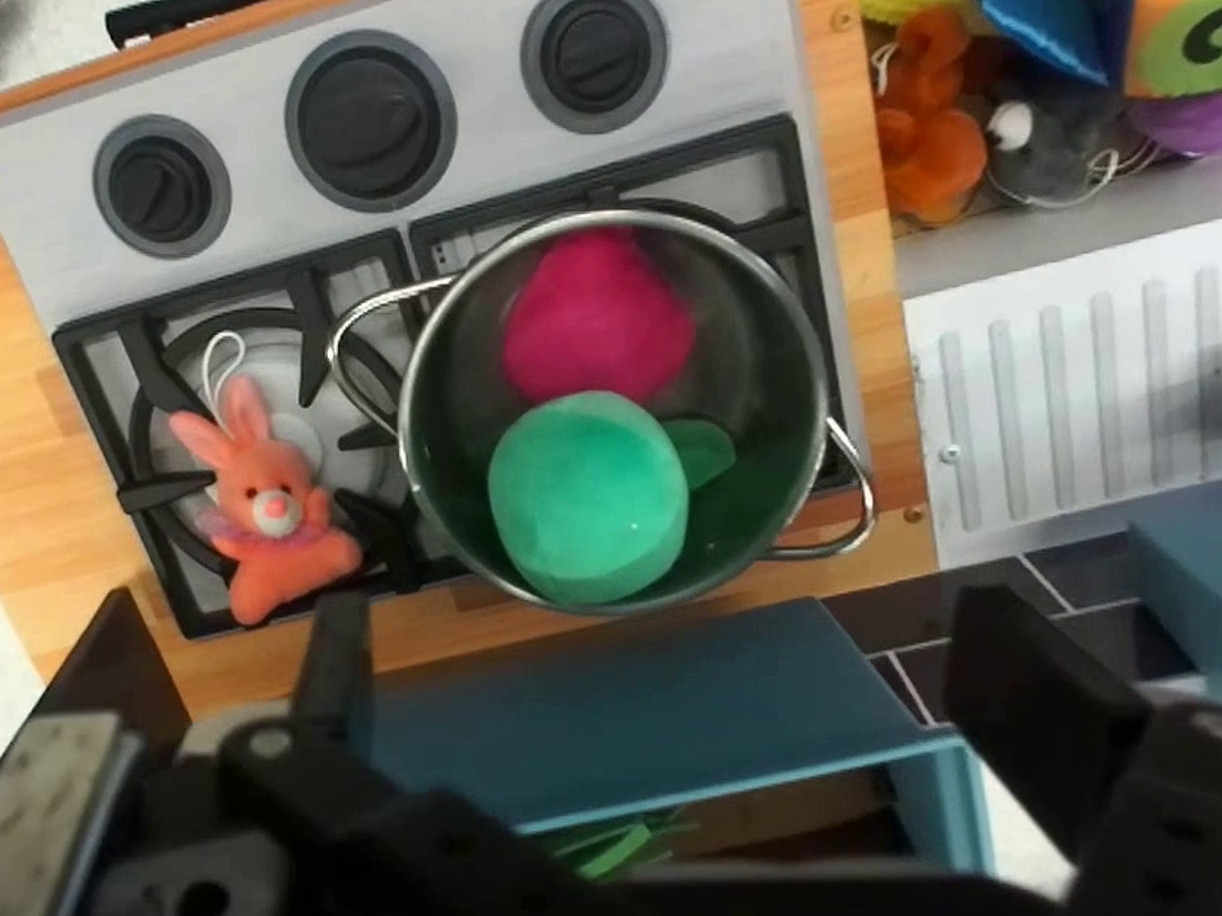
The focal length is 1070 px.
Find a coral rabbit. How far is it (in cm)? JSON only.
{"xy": [273, 503], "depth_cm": 39.7}
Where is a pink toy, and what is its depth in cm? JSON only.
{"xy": [596, 318], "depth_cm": 33.4}
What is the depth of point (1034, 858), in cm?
33.8
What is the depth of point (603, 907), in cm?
8.1
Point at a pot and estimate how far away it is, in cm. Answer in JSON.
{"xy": [758, 341], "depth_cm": 34.6}
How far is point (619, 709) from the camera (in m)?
0.361
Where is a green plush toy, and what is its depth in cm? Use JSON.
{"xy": [589, 498], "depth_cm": 31.1}
